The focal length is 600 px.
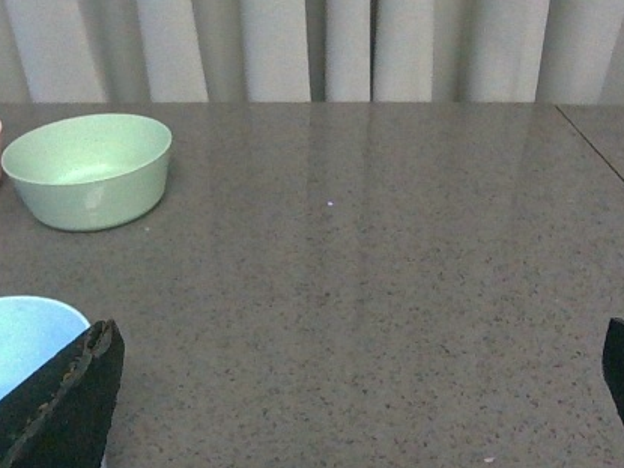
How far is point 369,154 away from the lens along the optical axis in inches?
20.62

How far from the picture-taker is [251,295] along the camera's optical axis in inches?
14.21

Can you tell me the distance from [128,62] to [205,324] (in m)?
0.414

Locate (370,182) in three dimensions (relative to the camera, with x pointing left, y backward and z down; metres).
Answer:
(-0.047, -0.479, -0.041)

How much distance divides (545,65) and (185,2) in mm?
384

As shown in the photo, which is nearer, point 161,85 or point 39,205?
point 39,205

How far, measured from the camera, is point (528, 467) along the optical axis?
26.4 cm

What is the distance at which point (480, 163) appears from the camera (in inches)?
20.05

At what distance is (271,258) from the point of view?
0.394m

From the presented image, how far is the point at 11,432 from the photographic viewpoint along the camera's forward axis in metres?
0.071

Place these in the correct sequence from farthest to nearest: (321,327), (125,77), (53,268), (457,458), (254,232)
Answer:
(125,77), (254,232), (53,268), (321,327), (457,458)

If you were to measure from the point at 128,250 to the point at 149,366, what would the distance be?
0.365 feet

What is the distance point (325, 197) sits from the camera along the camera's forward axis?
46.0cm

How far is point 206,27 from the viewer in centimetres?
62.1

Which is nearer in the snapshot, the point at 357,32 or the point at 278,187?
the point at 278,187

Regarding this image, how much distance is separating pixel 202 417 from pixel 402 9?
0.455 metres

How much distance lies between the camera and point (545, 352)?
1.055 feet

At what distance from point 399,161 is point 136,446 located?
323mm

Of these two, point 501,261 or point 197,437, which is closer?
point 197,437

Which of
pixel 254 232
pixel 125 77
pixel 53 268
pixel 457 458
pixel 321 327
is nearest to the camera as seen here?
pixel 457 458

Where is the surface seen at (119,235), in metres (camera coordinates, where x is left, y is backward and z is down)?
(0.135, -0.416, 0.001)

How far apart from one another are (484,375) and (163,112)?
43.1 centimetres

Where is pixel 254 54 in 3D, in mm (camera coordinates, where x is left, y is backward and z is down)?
(60, -620, -189)
